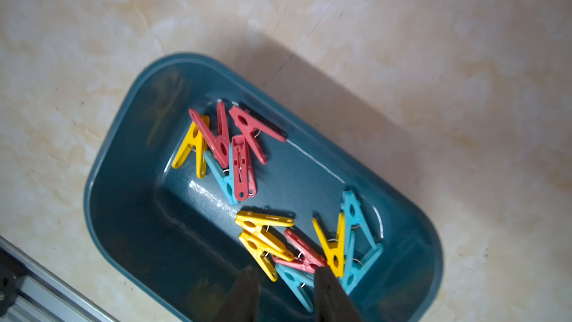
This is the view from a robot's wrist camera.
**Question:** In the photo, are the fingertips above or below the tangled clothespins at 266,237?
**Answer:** below

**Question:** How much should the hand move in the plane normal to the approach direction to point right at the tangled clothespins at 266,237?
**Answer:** left by 1.6 centimeters, down by 6.1 centimeters

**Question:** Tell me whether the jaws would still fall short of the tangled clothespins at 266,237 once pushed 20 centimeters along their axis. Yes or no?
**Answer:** no

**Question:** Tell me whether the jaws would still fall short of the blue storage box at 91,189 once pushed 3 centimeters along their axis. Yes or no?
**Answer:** yes

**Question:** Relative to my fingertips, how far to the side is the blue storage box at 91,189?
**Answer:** left by 14.5 centimeters

